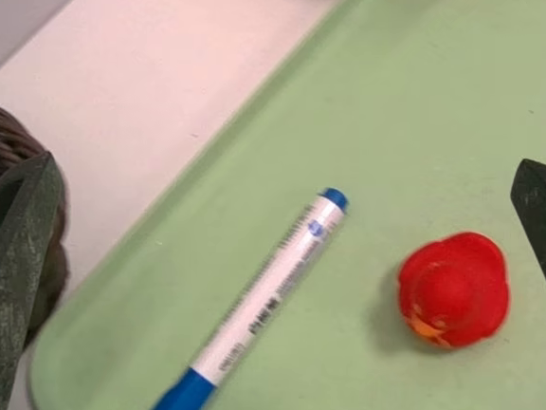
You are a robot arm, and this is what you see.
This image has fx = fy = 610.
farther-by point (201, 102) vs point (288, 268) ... 0.07 m
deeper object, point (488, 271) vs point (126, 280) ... point (126, 280)
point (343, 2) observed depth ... 0.35 m
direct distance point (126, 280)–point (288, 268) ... 0.08 m
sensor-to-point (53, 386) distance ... 0.28 m
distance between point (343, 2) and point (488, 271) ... 0.18 m
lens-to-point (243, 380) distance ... 0.28 m
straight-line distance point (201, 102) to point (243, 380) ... 0.16 m
